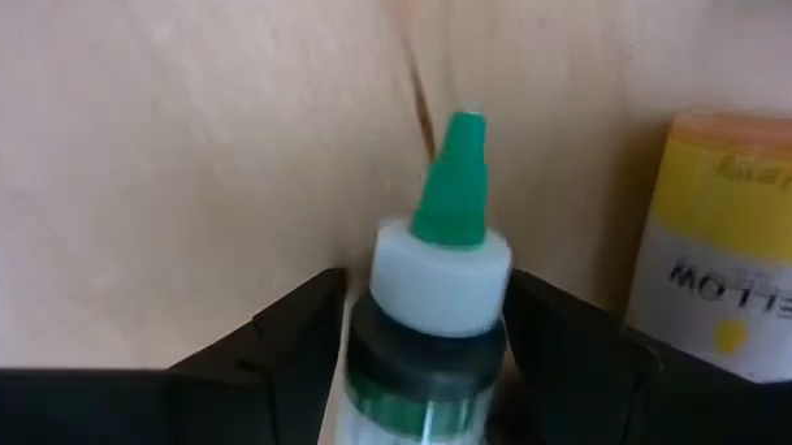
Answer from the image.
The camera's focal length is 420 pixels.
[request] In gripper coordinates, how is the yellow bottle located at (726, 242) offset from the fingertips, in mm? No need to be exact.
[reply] Right 52 mm, up 25 mm, back 27 mm
